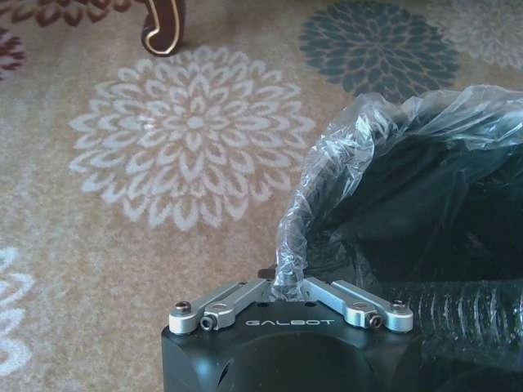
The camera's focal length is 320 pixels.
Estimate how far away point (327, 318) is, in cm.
12.9
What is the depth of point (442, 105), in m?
0.175
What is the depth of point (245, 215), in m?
0.526
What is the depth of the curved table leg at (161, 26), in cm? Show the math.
Real size ≈ 8.2 cm
Endpoints: (143, 26), (183, 28)
Size in the image = √((183 - 143)² + (28 - 26)²) = 40 px
Distance = focal length · real size / size in the image = 320 · 8.2 / 40 = 65.6 cm
